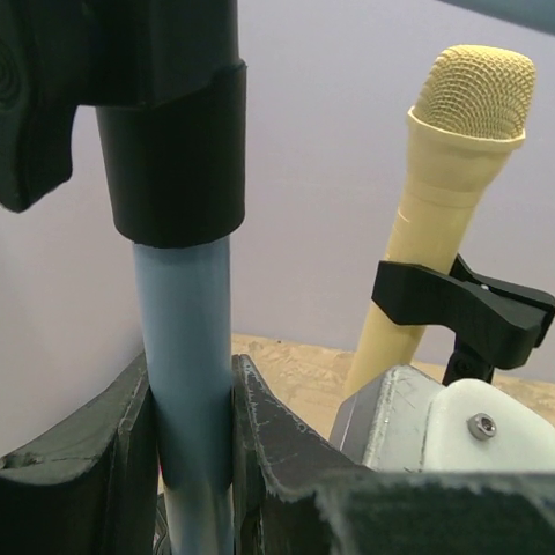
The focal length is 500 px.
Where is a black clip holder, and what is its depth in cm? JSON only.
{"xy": [498, 312], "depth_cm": 22.4}
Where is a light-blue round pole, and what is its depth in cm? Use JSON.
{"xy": [183, 274], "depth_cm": 9.0}
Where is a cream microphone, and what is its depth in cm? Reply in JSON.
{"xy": [468, 115], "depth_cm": 20.3}
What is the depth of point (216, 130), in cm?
7.9
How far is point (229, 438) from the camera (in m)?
0.114
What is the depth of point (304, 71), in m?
0.575
